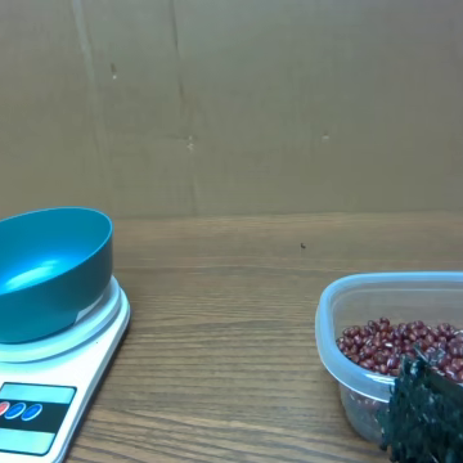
The forward offset of the white scale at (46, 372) from the gripper's fingertips along the gripper's axis is 18.9 cm.
Along the gripper's pointing direction, the blue bowl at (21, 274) lies ahead of the fingertips by 31.3 cm.
The off-center distance of the white scale from the gripper centerline is 12.1 cm to the left.
Relative to the jaws, the side-to-side position of the blue bowl is 18.7 cm to the left.
